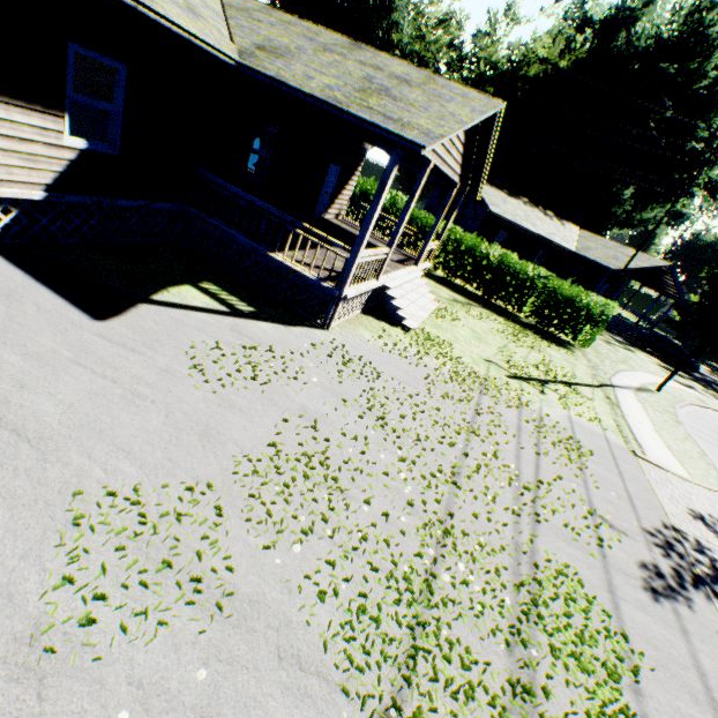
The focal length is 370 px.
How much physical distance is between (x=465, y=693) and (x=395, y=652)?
0.76 meters

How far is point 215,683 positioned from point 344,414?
4.01 metres

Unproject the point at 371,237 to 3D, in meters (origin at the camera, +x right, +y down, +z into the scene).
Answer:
(0.59, -5.77, 17.53)

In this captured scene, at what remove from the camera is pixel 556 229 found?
34.2 meters

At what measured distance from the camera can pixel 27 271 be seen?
645cm

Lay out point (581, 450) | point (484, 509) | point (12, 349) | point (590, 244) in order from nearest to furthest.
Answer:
point (12, 349) → point (484, 509) → point (581, 450) → point (590, 244)

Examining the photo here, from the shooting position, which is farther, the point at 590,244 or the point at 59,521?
the point at 590,244

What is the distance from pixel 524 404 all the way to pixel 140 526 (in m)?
9.51

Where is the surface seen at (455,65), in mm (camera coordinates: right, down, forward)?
(10651, -32360, 40564)

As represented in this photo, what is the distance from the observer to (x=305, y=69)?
26.7ft

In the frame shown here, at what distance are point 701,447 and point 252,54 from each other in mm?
18567

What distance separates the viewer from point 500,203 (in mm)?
30466

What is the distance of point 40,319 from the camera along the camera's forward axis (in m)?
5.62

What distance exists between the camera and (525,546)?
18.5ft

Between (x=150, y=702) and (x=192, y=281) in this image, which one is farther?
(x=192, y=281)

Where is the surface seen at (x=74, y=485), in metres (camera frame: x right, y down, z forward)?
(-2.91, 1.30, 3.80)

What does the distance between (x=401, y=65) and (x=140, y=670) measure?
45.6 feet

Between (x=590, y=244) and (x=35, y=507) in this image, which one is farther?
(x=590, y=244)

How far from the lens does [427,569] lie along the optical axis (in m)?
4.56

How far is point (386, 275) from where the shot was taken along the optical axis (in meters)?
12.0

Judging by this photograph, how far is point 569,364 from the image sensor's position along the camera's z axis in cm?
1644

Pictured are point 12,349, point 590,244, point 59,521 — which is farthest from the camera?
point 590,244

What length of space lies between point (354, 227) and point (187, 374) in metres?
14.0
